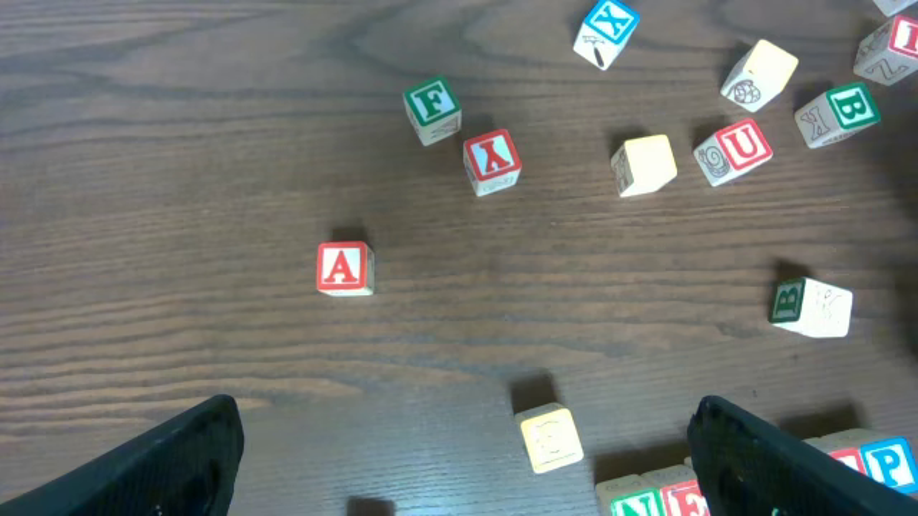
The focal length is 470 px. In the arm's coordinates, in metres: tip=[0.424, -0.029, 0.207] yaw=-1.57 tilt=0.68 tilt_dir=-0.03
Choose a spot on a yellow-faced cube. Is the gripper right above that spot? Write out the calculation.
Yellow-faced cube: at (550, 439)
Where the gripper would land: (450, 382)
Offset right in the picture ≈ 0.059 m
Offset up in the picture ≈ -0.030 m
Picture right, in the arm's axes = (cos(yaw), sin(yaw)) = (cos(-1.57), sin(-1.57)) = (0.001, -1.000)
Picture up, in the arm's axes = (-sin(yaw), cos(yaw)) = (1.000, 0.001)
Move = offset right × picture right + offset up × picture up = 0.059 × (0.001, -1.000) + (-0.030) × (1.000, 0.001) = (-0.030, -0.059) m
Goal = tip + move = (0.424, -0.029) + (-0.030, -0.059) = (0.394, -0.088) m
Distance to move = √((-0.030)² + (-0.059)²) = 0.066 m
Lined up (within 0.02 m)? 0.066 ≥ 0.02, so no
